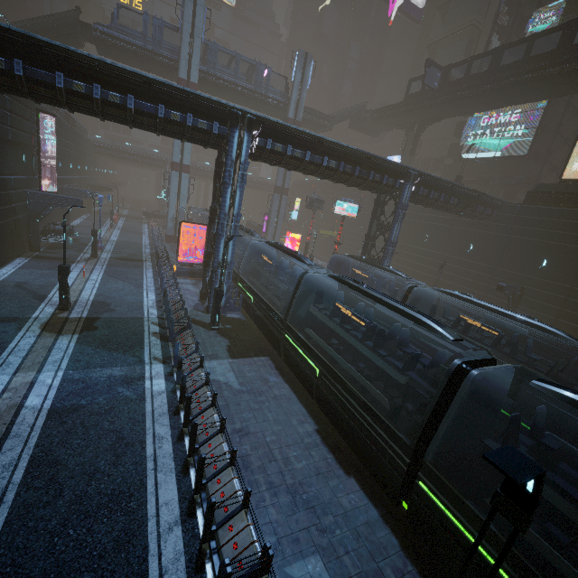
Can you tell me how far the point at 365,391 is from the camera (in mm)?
10438

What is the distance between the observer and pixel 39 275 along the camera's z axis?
64.3 ft

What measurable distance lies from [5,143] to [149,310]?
15.5 meters

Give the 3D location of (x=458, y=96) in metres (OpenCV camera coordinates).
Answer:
(19.68, -22.41, 33.59)

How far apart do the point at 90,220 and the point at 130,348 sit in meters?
39.4

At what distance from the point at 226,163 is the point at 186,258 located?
1806 centimetres

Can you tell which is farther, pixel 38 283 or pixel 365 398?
pixel 38 283

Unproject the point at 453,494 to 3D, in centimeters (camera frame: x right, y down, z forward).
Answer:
(385, 479, 674)

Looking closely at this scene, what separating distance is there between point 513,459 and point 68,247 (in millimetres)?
34098

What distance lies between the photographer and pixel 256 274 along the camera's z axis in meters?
21.9

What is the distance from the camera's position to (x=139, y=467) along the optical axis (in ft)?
26.5

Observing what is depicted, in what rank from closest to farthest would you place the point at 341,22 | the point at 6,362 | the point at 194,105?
the point at 6,362 → the point at 194,105 → the point at 341,22

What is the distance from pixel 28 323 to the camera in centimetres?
1383

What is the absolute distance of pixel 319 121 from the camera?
43094mm

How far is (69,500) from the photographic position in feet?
22.8

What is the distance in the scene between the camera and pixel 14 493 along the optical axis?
22.5 feet

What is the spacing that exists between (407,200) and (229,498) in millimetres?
22958

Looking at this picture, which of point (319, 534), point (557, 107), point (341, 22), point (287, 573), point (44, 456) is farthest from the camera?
point (341, 22)

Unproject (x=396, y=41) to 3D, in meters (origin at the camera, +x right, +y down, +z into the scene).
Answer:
(22.89, -52.83, 61.81)

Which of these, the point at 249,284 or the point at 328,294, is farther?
the point at 249,284

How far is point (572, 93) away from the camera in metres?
27.9

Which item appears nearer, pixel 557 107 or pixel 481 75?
pixel 481 75

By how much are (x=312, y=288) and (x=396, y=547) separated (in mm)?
9676
